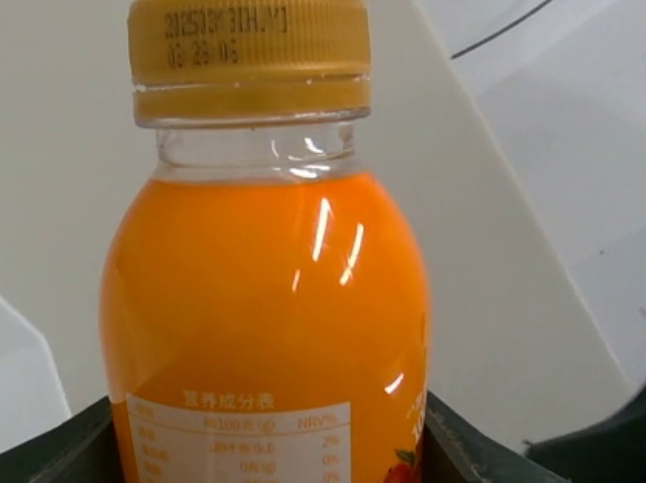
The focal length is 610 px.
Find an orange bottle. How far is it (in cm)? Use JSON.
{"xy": [265, 287], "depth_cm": 9.1}
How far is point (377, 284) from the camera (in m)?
0.099
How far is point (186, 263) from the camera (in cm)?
9.2
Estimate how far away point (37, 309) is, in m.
0.565
